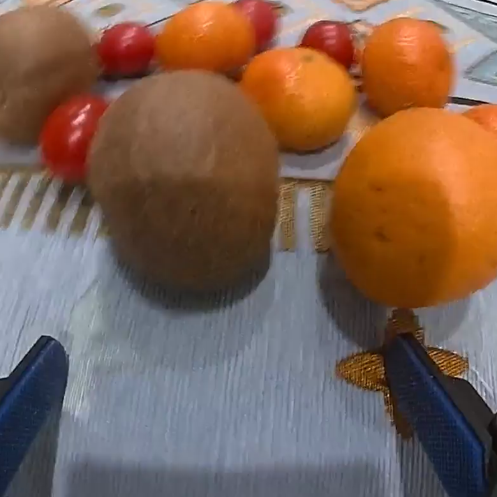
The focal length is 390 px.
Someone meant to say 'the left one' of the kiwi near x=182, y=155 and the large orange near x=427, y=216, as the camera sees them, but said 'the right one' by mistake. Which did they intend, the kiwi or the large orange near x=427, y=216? the kiwi
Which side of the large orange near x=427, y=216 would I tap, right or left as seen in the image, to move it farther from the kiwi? left
